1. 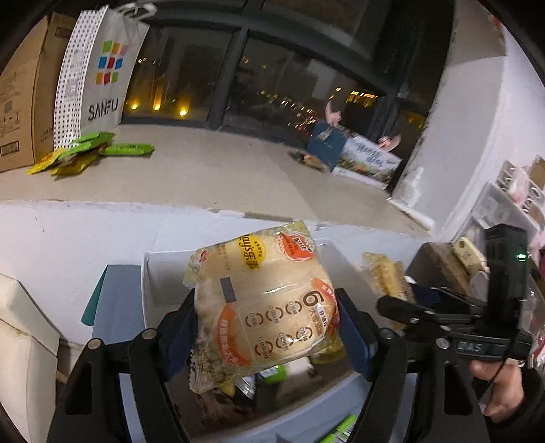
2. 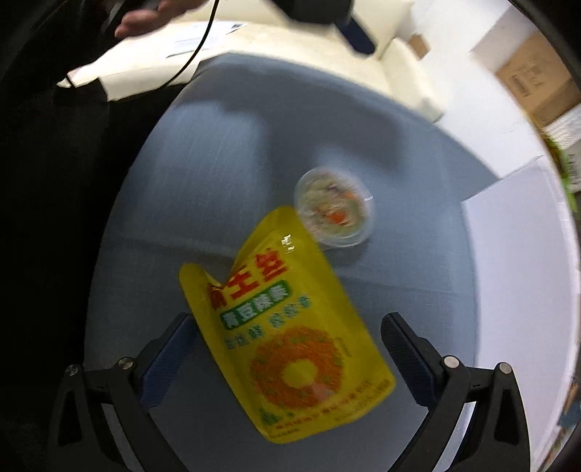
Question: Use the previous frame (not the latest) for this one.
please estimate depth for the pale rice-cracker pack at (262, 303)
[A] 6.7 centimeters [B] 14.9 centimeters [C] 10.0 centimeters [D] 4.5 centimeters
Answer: [C]

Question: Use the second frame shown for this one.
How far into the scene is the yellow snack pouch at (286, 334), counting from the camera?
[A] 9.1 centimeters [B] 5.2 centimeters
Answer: [A]

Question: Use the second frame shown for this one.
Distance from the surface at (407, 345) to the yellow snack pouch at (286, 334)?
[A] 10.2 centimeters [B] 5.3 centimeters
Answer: [B]

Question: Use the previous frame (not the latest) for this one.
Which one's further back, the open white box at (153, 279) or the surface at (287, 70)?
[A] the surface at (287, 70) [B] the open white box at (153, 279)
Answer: [A]

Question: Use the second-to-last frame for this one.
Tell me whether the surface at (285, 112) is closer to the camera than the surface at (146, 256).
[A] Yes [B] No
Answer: [B]

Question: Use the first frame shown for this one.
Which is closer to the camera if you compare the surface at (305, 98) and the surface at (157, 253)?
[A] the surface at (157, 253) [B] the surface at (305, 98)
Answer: [A]

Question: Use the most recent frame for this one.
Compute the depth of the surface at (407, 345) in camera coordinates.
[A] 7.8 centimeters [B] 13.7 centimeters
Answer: [A]

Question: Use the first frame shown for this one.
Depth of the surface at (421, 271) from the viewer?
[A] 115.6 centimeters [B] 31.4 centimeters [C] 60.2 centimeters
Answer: [C]

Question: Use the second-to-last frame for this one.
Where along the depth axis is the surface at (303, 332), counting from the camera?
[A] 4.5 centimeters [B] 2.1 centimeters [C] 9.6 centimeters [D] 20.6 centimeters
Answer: [C]

